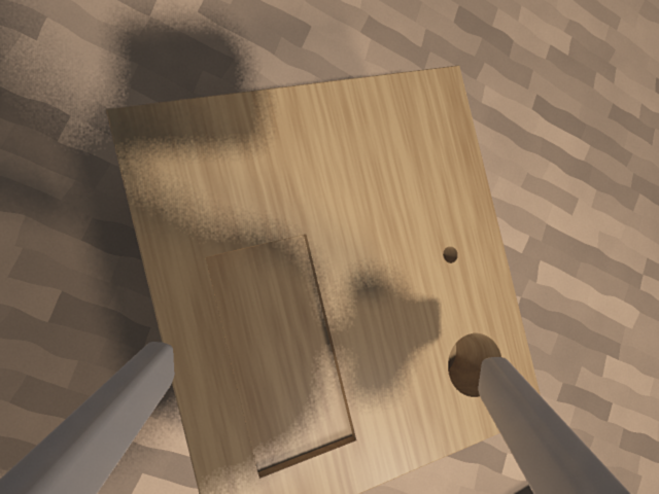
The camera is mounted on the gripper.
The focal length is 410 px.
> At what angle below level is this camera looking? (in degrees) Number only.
74
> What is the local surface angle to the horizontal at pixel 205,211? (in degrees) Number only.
0
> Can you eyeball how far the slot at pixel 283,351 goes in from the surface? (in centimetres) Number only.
0.4
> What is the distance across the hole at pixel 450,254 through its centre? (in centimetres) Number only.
0.6
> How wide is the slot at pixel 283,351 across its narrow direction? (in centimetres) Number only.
3.2
